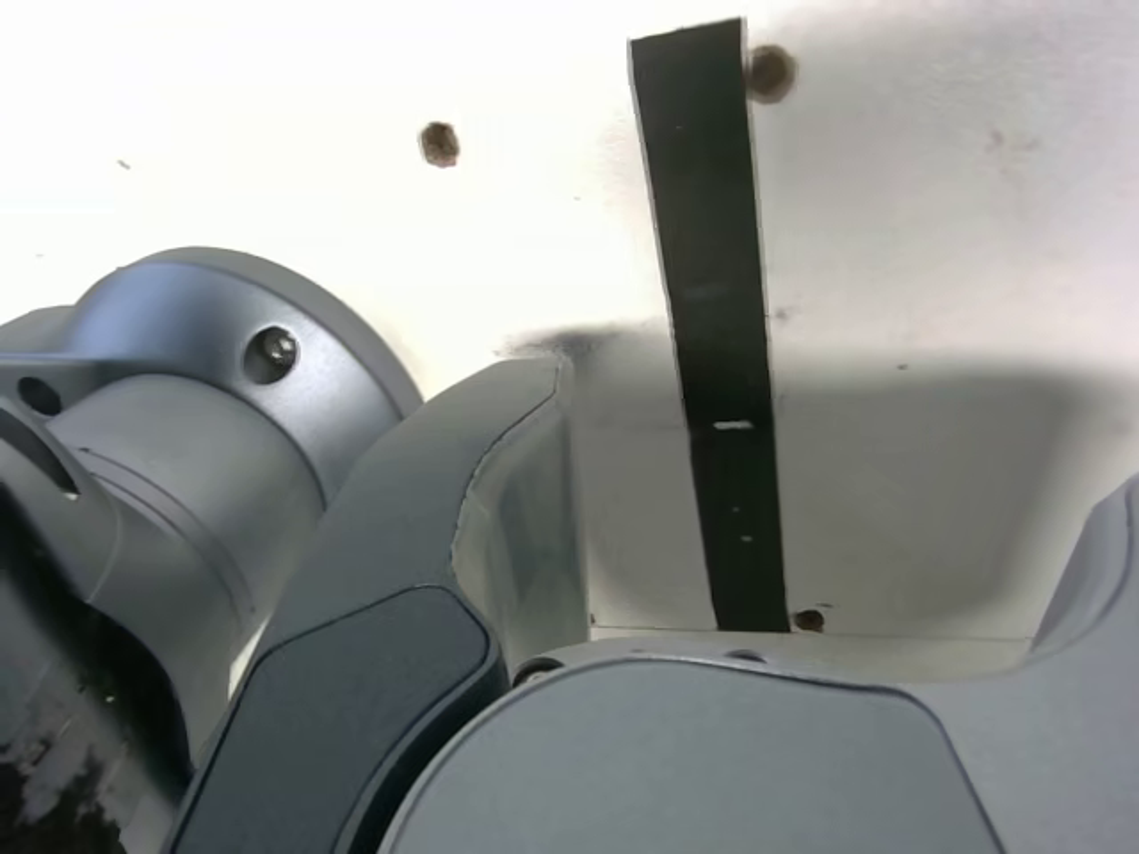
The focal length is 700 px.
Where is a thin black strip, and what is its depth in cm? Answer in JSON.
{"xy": [689, 70], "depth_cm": 12.3}
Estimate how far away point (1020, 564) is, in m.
0.16
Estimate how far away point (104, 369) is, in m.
0.16
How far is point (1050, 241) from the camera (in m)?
0.12
